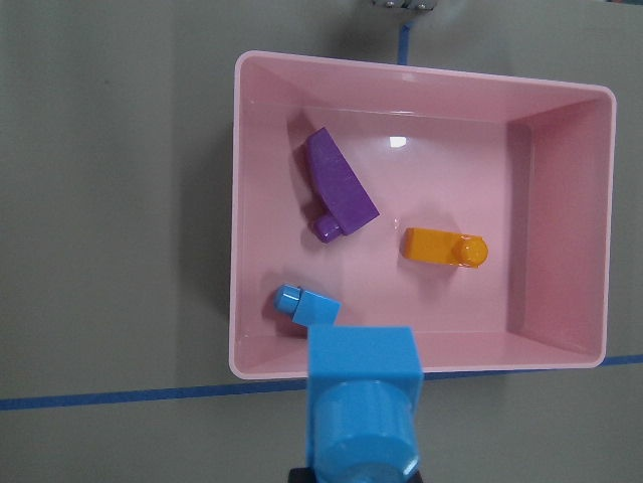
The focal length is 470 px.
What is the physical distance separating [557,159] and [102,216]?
43.5cm

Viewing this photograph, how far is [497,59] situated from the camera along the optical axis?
49.0 centimetres

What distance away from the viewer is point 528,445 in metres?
0.512

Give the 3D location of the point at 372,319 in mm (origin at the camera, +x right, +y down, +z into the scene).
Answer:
(50, 76, 470)

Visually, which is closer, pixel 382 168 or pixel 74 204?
pixel 74 204

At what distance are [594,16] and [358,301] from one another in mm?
408

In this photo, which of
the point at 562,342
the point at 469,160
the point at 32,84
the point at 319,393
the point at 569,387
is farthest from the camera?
the point at 569,387

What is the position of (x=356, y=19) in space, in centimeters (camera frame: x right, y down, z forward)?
(3.4, -22.0, 45.9)

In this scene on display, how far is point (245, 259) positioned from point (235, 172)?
120 mm

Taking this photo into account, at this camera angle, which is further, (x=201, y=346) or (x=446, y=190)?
(x=446, y=190)

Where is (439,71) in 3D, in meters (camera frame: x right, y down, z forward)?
(0.094, -0.137, 0.373)

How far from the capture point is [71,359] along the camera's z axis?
0.417m

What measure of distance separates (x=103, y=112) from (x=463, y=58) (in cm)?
35.5

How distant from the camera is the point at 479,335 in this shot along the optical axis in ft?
1.586

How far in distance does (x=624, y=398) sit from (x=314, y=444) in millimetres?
542

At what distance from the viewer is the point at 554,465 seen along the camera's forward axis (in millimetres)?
519

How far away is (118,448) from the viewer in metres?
0.427

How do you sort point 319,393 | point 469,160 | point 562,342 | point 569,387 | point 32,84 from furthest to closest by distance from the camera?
point 569,387
point 469,160
point 562,342
point 32,84
point 319,393

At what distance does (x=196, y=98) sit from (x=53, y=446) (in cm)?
34.0

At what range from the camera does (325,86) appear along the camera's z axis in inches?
15.66

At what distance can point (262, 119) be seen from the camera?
0.441 metres

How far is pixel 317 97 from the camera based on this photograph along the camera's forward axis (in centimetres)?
42.6

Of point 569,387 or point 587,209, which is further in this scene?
point 569,387
